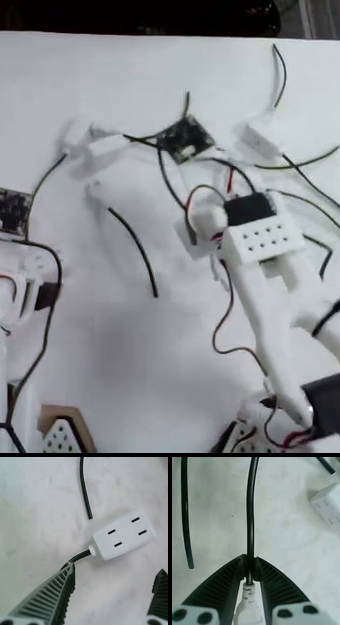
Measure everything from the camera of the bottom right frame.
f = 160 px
estimated depth of the white plug at pixel (247, 604)	0.13 meters
Euclidean distance the spot at (313, 474) to the spot at (233, 504)	0.10 meters
Distance (the white plug at pixel (247, 604), the spot at (196, 551))	0.09 meters
est. distance the spot at (181, 566) to the spot at (264, 482)	0.13 meters
distance camera to the spot at (264, 482)	0.17 meters
estimated depth of the spot at (181, 566)	0.18 meters
